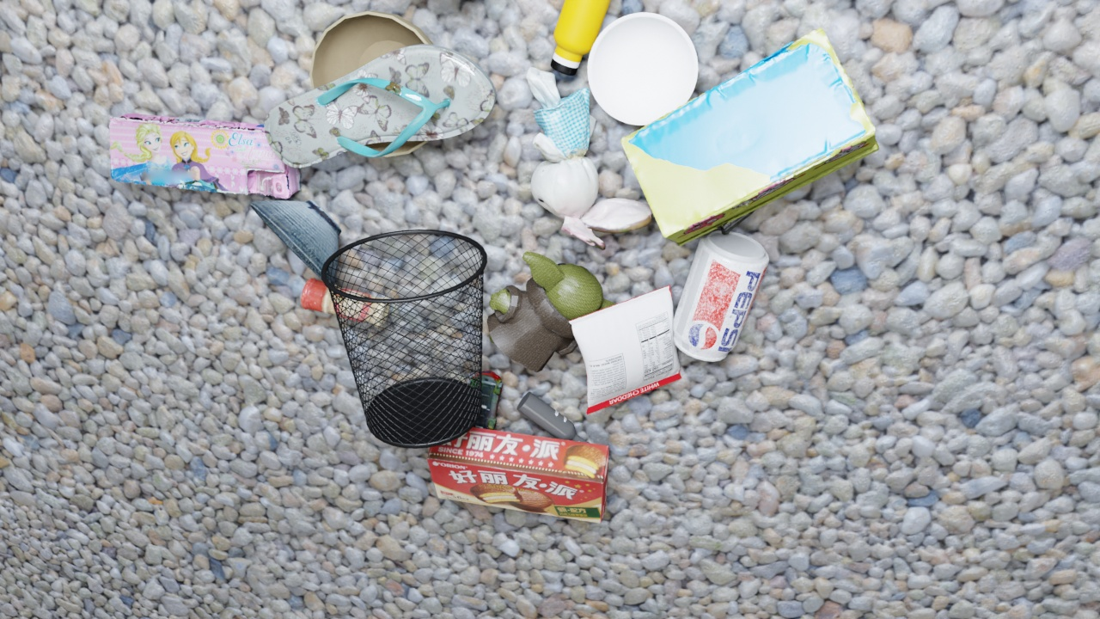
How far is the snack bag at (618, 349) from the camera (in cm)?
94.8
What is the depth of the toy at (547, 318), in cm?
94.7
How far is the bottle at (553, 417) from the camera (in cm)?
105.5
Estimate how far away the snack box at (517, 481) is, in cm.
106.9
